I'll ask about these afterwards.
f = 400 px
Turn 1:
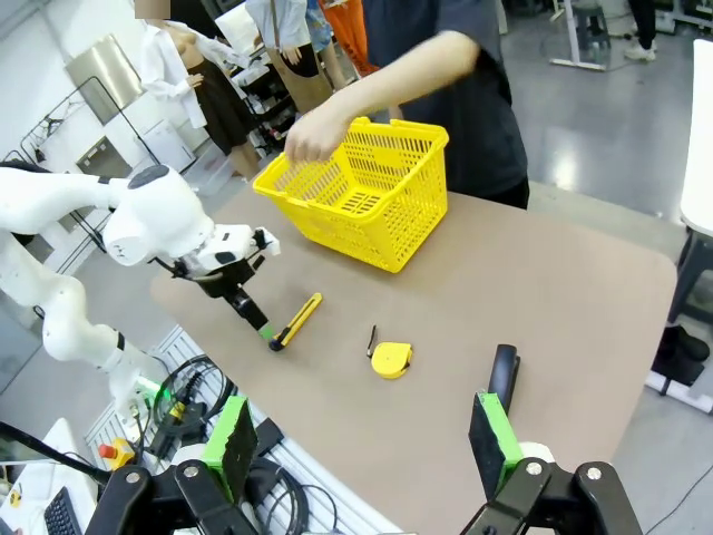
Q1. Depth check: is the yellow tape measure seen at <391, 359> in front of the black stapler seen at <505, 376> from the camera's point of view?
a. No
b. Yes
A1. a.

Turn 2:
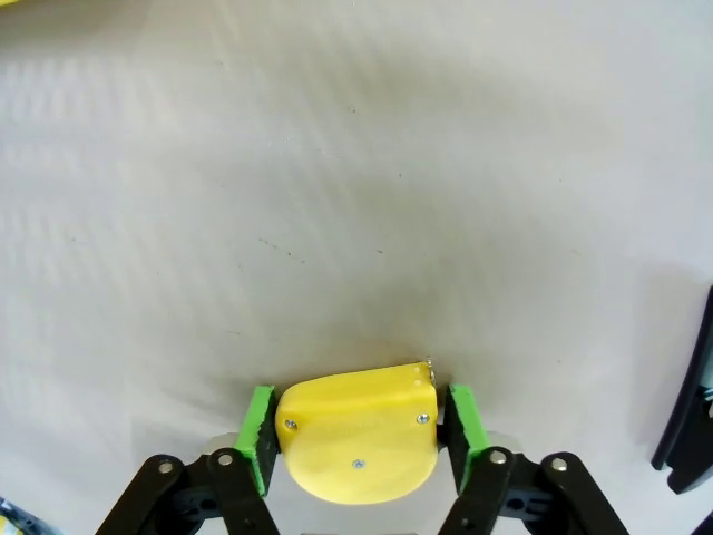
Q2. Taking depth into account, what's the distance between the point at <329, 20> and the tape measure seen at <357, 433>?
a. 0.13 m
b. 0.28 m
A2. a.

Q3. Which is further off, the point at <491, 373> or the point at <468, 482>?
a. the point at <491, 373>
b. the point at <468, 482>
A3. a.

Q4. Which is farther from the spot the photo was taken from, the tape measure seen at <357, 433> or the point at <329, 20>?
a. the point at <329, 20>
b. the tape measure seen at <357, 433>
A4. b.

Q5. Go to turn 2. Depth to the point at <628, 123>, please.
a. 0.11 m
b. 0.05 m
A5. a.

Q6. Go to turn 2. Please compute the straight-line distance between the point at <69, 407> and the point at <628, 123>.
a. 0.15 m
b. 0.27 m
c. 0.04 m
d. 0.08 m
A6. b.

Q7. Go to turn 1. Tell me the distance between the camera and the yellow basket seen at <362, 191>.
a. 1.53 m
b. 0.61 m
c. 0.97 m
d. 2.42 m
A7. c.

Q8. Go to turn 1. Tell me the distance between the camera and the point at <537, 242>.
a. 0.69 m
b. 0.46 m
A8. a.

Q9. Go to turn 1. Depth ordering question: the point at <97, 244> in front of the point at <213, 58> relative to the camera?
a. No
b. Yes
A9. a.

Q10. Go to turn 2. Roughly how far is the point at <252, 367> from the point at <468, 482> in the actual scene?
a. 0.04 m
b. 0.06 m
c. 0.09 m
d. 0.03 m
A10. c.

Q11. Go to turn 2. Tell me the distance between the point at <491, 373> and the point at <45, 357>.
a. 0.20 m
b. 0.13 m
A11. a.

